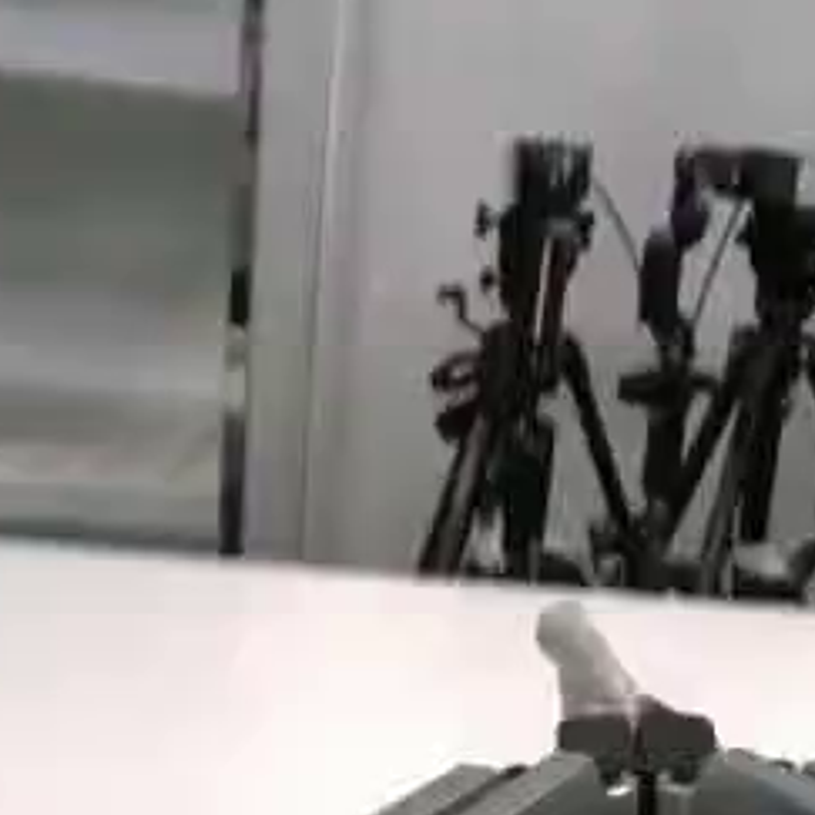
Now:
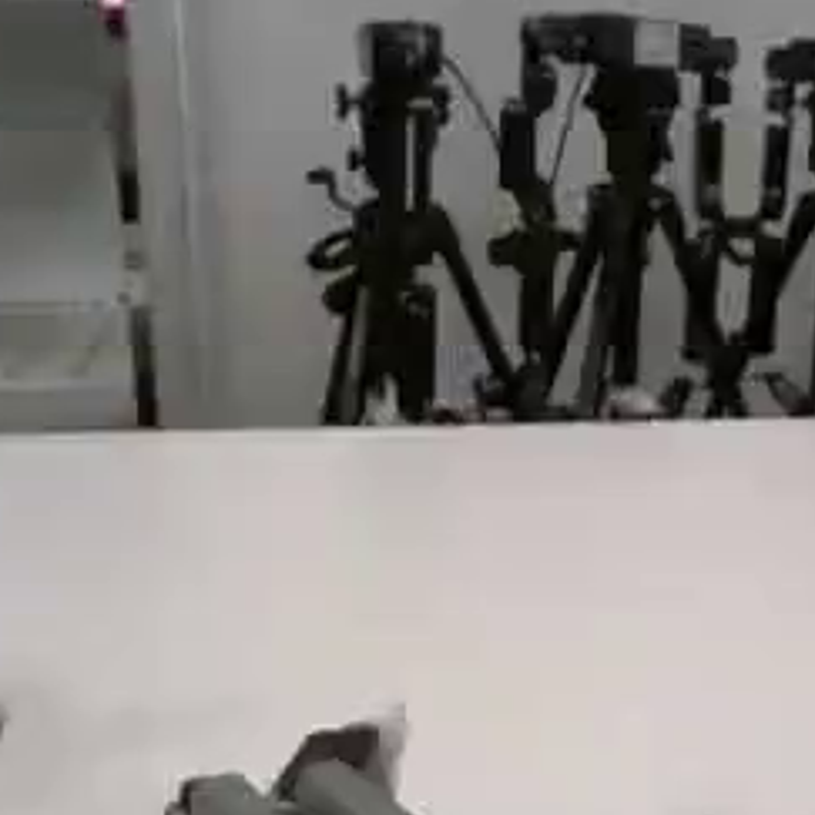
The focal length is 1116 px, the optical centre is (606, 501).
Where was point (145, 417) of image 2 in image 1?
[228, 533]
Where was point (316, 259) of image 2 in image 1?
[438, 380]
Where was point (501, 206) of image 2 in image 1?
[637, 340]
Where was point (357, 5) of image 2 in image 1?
[508, 121]
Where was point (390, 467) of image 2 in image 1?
[461, 642]
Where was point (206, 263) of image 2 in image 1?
[328, 371]
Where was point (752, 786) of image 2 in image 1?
out of view
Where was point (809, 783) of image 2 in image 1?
out of view
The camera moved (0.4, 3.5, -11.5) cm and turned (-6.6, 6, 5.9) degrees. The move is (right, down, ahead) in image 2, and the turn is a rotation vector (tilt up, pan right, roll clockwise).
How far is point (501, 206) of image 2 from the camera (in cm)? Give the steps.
Match in image 1: (637, 340)
Lens distortion: small
Corrected for the turn = (637, 340) rotated by (6.6, -6, -5.9) degrees = (495, 209)
Disparity in x = 495 − 501 = -6 px, too small to triangulate
Estimated depth ≈ 161.1 cm
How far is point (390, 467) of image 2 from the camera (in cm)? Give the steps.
Match in image 1: (461, 642)
Lens distortion: small
Corrected for the turn = (461, 642) rotated by (6.6, -6, -5.9) degrees = (351, 535)
Disparity in y = 535 − 467 = 68 px
Pixels from centre = 535 − 501 = 34 px
Depth = (focal length × move down − pixels from centre × move ahead) ÷ disparity = (1116 × 3.5 − 34 × (-11.5)) ÷ 68 = (3906 − (-391)) ÷ 68 = 4297 ÷ 68 = 63.2 cm
